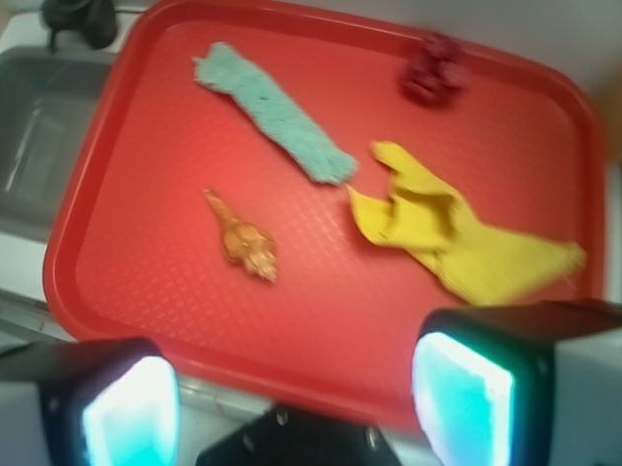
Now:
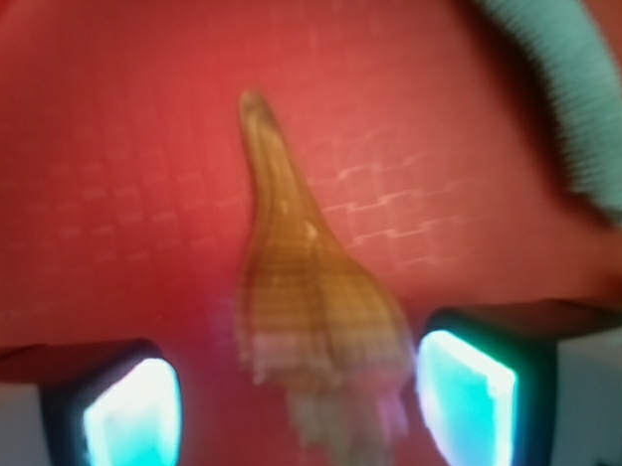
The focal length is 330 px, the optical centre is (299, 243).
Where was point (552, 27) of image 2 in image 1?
[288, 138]
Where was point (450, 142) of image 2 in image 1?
[274, 182]
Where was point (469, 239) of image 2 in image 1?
[289, 210]
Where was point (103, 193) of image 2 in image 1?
[169, 234]
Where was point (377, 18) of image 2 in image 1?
[239, 151]
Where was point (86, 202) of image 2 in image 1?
[165, 239]
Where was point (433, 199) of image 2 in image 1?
[273, 201]
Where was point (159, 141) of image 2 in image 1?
[183, 212]
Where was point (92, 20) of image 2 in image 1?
[145, 180]
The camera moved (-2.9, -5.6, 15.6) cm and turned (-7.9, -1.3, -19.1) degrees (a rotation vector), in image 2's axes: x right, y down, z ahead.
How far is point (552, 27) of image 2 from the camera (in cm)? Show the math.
Match in image 1: (288, 138)
Lens distortion: too large to triangulate
Depth ≈ 6.5 cm
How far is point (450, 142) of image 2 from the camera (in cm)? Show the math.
Match in image 1: (274, 182)
Lens distortion: small
With the camera's turn undone = (274, 182) rotated by (7.9, 1.3, 19.1) degrees = (310, 130)
Shift in x = 310 − 450 = -140 px
Pixels from centre = 310 − 299 = 11 px
Depth = (focal length × move right − pixels from centre × move ahead) / shift = (330 × (-2.9) − 11 × 15.6) / (-140) = (-957 − 171.6) / (-140) = -1128.6 / (-140) = 8.1 cm
